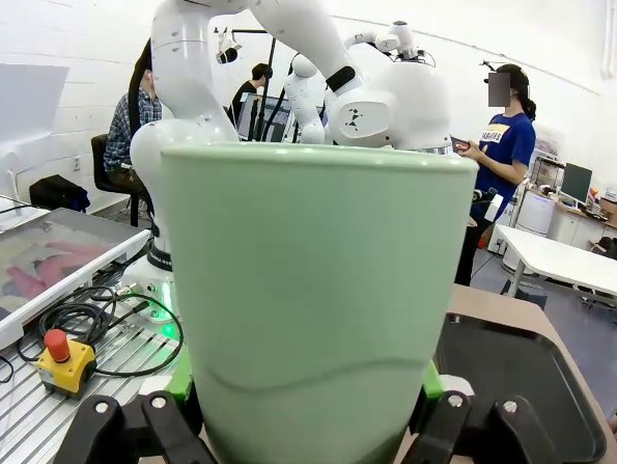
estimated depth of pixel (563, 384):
0.487 m
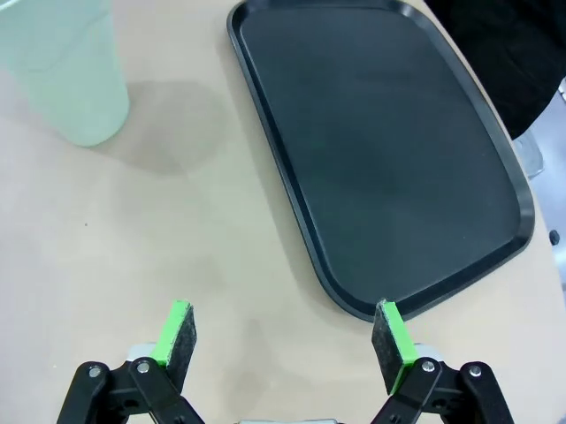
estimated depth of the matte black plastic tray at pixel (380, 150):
0.269 m
